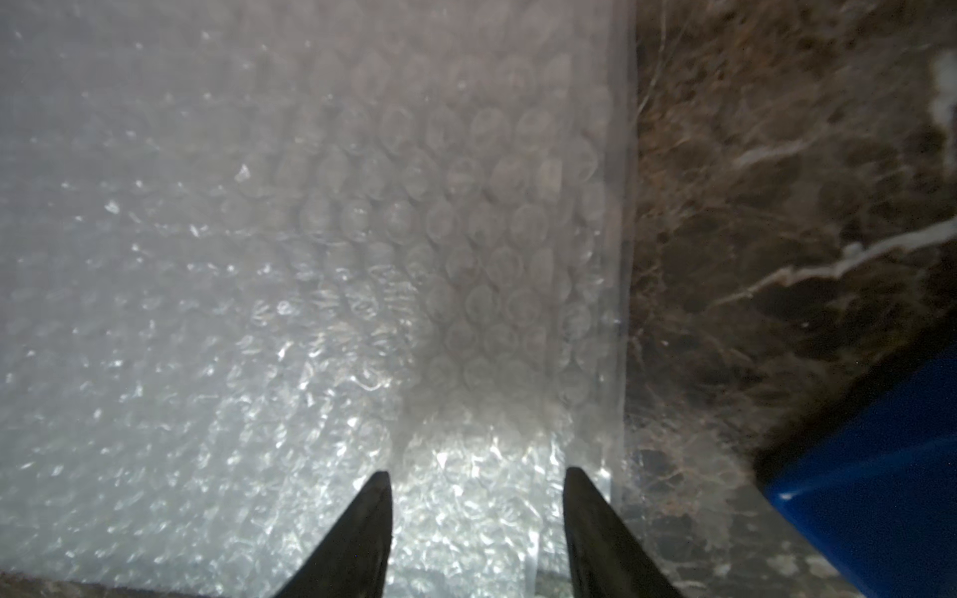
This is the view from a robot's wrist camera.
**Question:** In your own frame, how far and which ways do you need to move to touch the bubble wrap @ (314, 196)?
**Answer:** Left: 4.5 centimeters, up: 7.0 centimeters, forward: 3.0 centimeters

